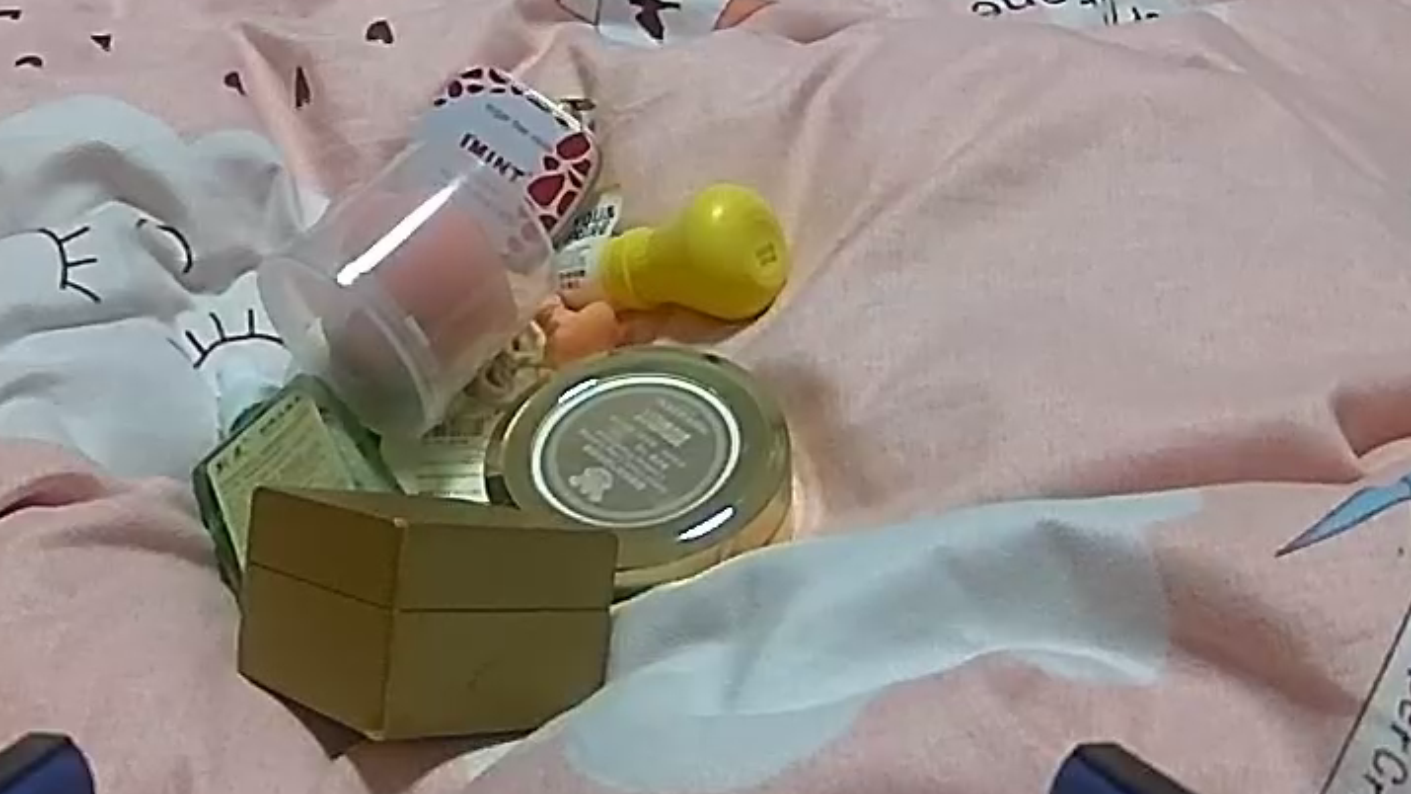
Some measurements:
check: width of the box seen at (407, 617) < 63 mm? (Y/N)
Y

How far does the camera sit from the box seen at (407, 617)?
277 mm

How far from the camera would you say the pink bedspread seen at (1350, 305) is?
344 mm

